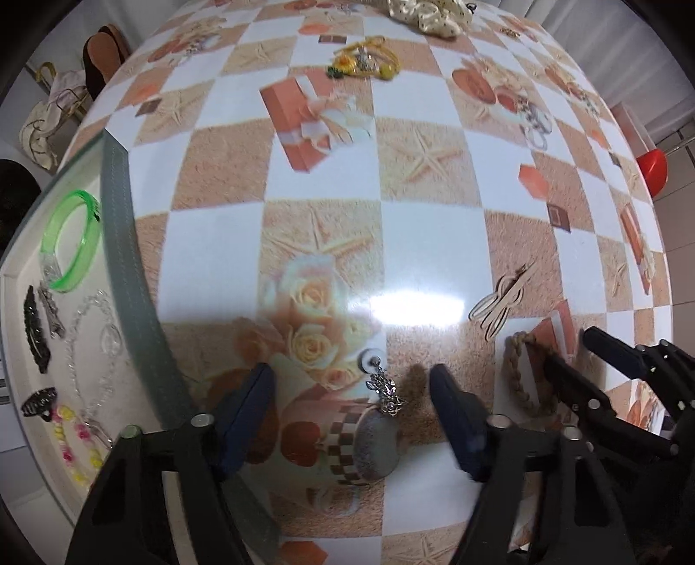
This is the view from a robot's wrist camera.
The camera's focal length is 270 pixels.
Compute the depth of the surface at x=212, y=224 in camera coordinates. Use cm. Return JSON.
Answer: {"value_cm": 13.3}
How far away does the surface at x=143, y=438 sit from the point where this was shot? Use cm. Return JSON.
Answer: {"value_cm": 6.1}
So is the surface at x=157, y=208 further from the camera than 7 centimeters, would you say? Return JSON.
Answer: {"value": true}
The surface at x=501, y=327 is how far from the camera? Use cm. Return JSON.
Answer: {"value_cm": 13.5}
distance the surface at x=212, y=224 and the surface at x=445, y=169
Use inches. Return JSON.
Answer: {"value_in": 5.6}
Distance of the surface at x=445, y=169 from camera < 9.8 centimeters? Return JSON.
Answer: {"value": false}
